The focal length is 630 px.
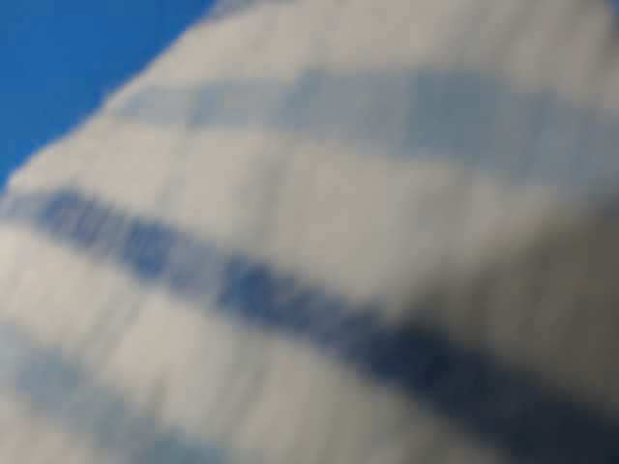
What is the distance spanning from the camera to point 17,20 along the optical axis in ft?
1.398

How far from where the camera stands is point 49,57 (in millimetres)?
410

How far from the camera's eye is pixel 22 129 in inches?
15.21

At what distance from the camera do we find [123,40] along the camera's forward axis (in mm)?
414

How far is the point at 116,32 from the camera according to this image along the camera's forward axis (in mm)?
417

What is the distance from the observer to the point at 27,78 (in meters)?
0.404

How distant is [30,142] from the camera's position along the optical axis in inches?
15.04
